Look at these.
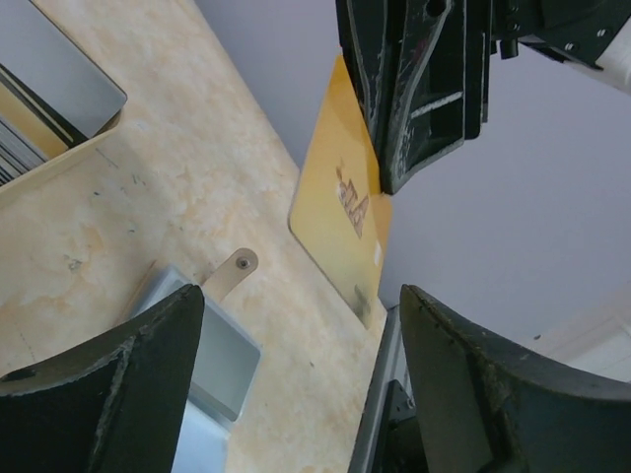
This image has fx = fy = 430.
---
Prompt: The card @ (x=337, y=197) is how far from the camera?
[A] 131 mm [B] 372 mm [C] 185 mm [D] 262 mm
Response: A

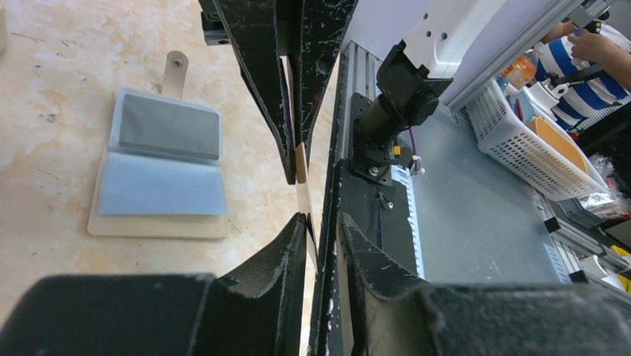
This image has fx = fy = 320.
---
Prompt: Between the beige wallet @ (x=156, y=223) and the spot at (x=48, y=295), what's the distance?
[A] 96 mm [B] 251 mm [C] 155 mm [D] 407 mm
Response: B

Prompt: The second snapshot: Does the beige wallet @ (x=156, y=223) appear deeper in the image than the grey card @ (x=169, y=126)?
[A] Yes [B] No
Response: B

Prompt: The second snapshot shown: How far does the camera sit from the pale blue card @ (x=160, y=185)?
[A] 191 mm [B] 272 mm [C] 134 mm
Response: B

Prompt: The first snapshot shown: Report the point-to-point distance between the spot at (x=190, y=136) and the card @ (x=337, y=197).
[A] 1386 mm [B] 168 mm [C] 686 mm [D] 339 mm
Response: D

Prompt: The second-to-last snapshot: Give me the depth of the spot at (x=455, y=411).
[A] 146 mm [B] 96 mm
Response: B

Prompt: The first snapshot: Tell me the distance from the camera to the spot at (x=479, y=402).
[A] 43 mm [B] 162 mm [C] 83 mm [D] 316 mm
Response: C

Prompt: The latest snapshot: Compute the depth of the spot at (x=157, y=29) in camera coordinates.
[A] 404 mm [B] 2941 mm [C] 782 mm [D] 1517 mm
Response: A

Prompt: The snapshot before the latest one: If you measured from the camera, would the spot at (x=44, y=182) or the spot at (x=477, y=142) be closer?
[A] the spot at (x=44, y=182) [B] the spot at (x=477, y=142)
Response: A

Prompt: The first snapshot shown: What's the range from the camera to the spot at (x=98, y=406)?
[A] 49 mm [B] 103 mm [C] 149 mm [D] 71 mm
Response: D

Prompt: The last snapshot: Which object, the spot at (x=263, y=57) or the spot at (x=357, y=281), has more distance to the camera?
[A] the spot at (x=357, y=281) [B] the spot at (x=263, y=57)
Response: B

